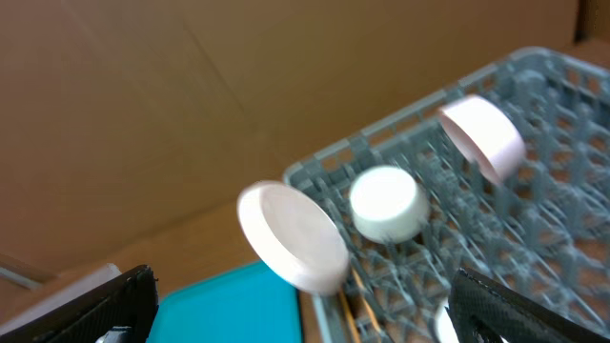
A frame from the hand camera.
The gripper's remaining advance to be level with the small white cup at [388, 201] is 31 cm.
The horizontal offset in the image from the tool tip to the small white cup at [388, 201] is 12 cm right.
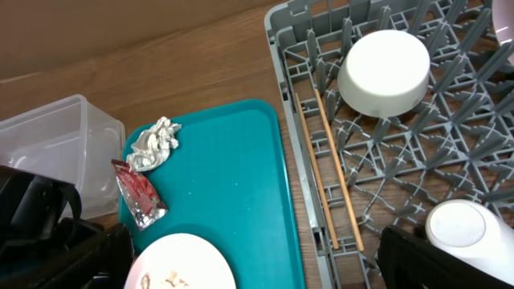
The gripper's remaining advance to be level with the red packet is 27 cm.
The horizontal offset in the image from the tool tip to the white bowl at [382, 76] is 16 cm right.
